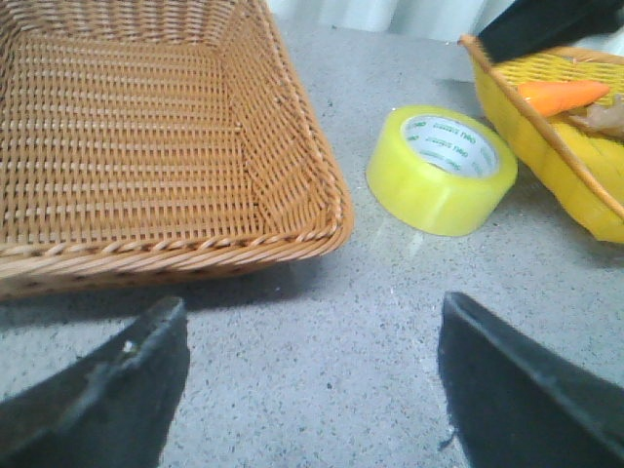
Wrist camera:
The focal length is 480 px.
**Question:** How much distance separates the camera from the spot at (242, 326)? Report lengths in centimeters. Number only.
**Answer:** 27.8

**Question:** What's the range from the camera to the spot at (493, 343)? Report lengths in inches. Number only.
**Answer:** 3.4

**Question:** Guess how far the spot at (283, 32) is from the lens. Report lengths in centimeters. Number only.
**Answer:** 56.6

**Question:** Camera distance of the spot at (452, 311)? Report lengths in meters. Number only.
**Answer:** 0.105

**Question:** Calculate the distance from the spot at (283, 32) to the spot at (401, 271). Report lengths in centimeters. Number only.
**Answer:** 35.3

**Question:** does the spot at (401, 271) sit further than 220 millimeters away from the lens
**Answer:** yes

